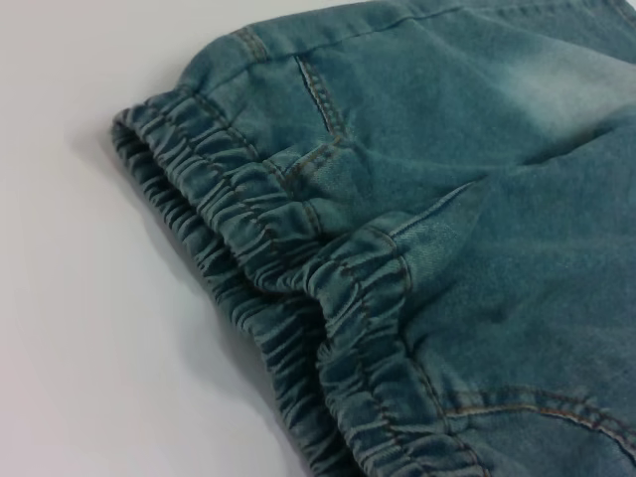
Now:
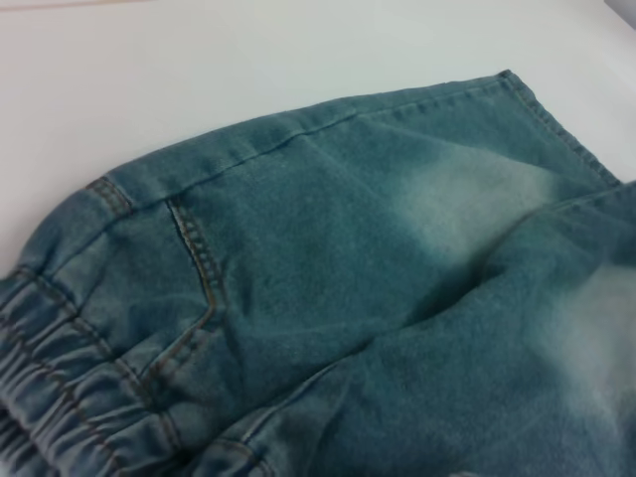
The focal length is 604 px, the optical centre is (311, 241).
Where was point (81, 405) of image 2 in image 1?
[237, 189]
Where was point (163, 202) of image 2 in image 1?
[292, 56]
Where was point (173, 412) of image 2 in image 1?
[313, 202]
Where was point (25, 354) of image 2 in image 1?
[189, 148]
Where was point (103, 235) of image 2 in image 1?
[245, 72]
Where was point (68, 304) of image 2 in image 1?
[220, 118]
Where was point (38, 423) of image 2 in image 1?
[203, 199]
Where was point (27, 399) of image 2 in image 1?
[193, 181]
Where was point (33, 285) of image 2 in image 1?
[192, 99]
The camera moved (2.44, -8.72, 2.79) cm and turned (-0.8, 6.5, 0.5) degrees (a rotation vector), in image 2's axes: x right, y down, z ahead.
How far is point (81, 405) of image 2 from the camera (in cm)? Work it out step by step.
Same point in image 1: (237, 189)
Lens distortion: small
Without the rotation = (237, 189) rotated by (0.8, -6.5, -0.5) degrees = (166, 180)
Parallax in y = 180 - 405 = -225 px
Pixels from centre = 180 - 241 = -61 px
Depth = (focal length * move down - pixels from centre * move ahead) / parallax = (604 * (-8.72) - (-61) * 2.79) / (-225) = (-5266.88 - (-170.19)) / (-225) = -5096.69 / (-225) = 22.7 cm
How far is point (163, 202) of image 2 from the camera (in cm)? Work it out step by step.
Same point in image 1: (292, 56)
Lens distortion: small
Without the rotation = (292, 56) rotated by (0.8, -6.5, -0.5) degrees = (221, 45)
Parallax in y = 45 - 202 = -157 px
Pixels from centre = 45 - 241 = -196 px
Depth = (focal length * move down - pixels from centre * move ahead) / parallax = (604 * (-8.72) - (-196) * 2.79) / (-157) = (-5266.88 - (-546.84)) / (-157) = -4720.04 / (-157) = 30.1 cm
